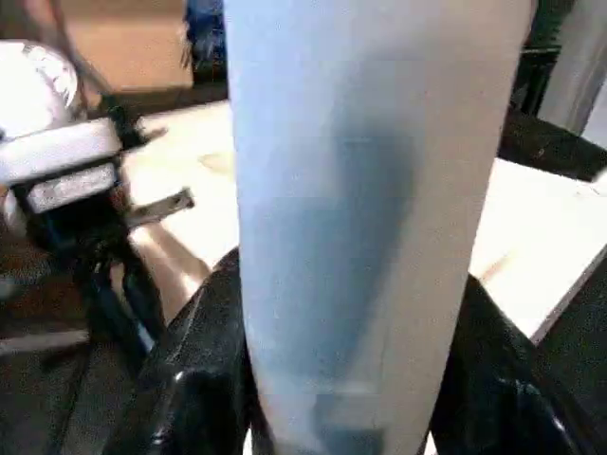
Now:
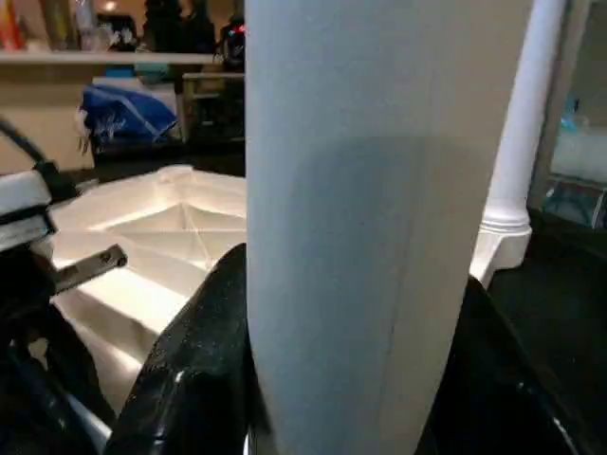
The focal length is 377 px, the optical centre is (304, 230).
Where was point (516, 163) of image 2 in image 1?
out of view
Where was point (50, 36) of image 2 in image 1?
out of view
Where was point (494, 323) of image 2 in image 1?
on the gripper
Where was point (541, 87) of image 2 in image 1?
out of view
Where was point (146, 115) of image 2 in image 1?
hidden
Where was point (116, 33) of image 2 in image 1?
out of view
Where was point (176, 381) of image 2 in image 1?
on the gripper
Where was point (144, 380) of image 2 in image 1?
on the gripper
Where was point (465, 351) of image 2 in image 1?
on the gripper
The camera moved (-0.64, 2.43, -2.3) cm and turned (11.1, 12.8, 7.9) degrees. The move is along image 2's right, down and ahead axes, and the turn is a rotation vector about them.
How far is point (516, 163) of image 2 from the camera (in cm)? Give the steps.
Same point in image 1: out of view, so can't triangulate
Estimated depth: about 39.1 cm
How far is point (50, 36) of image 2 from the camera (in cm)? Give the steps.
Same point in image 1: out of view, so can't triangulate
Estimated depth: about 108.6 cm
